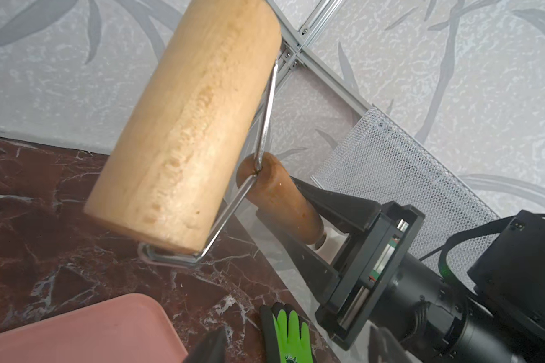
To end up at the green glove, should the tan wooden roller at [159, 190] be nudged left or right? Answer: right
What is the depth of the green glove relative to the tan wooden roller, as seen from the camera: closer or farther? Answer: farther
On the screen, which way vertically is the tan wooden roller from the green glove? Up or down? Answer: up
